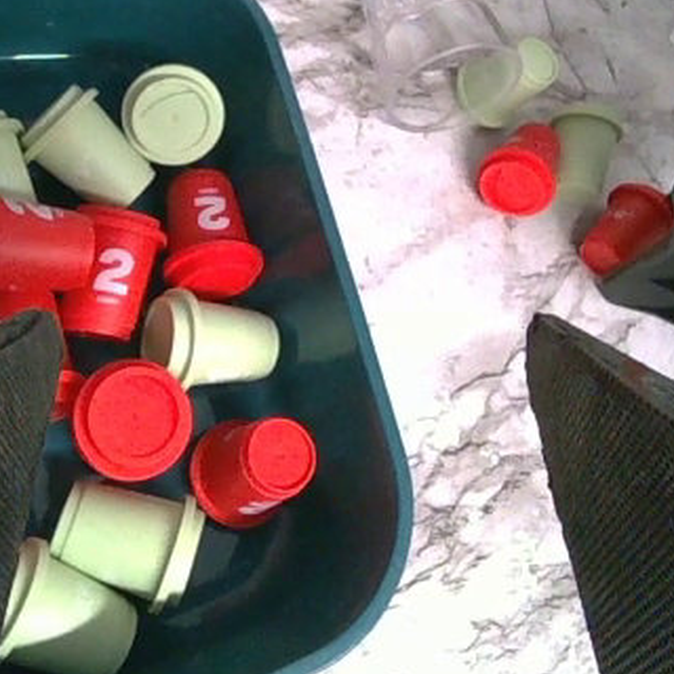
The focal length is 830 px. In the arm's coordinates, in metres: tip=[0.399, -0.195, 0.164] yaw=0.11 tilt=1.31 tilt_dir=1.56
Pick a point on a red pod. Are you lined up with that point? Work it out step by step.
Red pod: pixel (1, 243)
Where the gripper would land if lowered vertically: (121, 428)
Gap right in the image ~ -0.042 m
Gap up in the image ~ 0.049 m
Image right, in the arm's axes = (cos(yaw), sin(yaw)) = (cos(0.11), sin(0.11)) = (0.994, 0.110)
Image up, in the arm's axes = (-sin(yaw), cos(yaw)) = (-0.110, 0.994)
Move = gap right * image right + gap up * image up = -0.042 * (0.994, 0.110) + 0.049 * (-0.110, 0.994) = (-0.047, 0.044) m
New position = tip + move = (0.399, -0.195) + (-0.047, 0.044) = (0.352, -0.151) m
Distance to move = sqrt((-0.047)**2 + 0.044**2) = 0.064 m
Lined up (within 0.02 m)? 0.064 >= 0.02, so no
